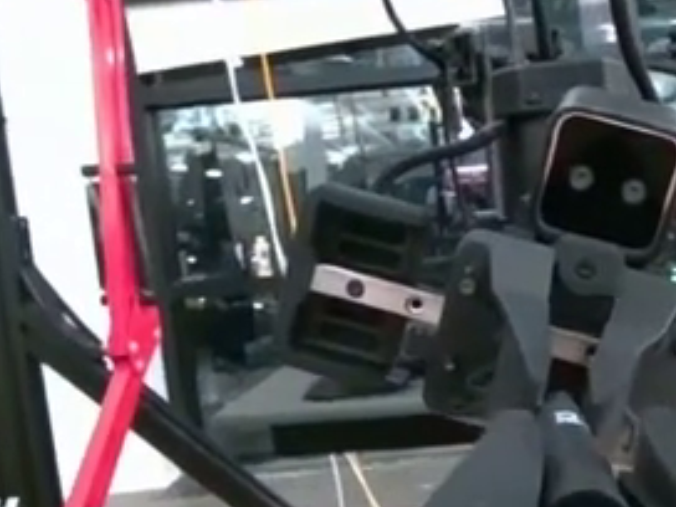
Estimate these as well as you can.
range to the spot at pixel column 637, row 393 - 8 inches
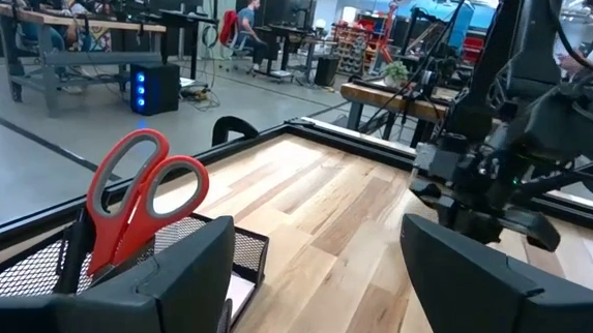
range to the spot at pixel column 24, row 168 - 84 inches
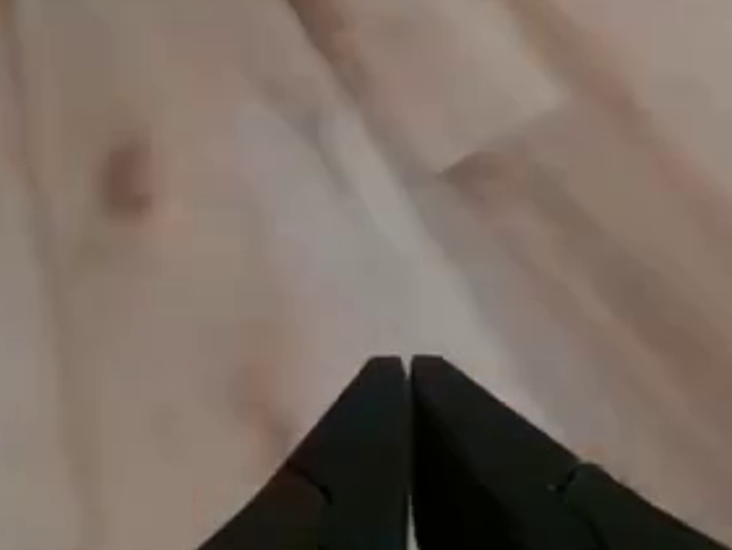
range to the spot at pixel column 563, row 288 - 7 inches
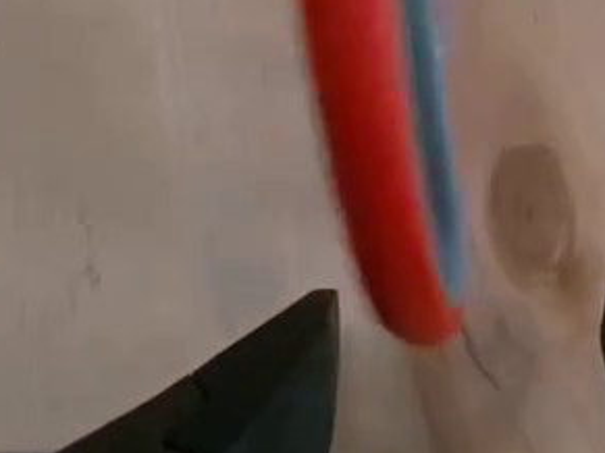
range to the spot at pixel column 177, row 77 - 6 inches
